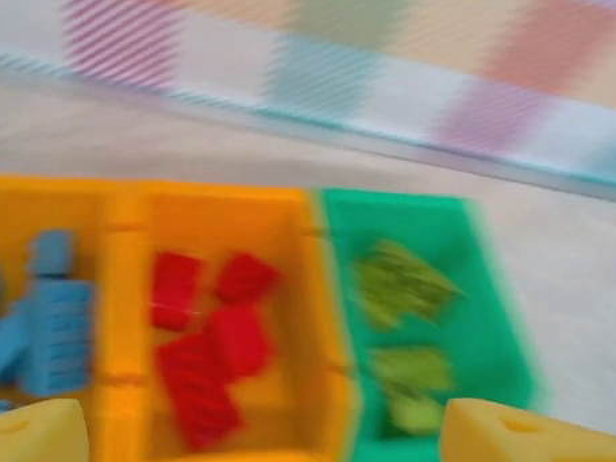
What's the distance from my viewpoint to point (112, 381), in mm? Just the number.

252

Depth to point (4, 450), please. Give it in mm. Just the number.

68

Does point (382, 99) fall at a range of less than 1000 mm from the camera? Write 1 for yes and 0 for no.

1

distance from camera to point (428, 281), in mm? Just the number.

381

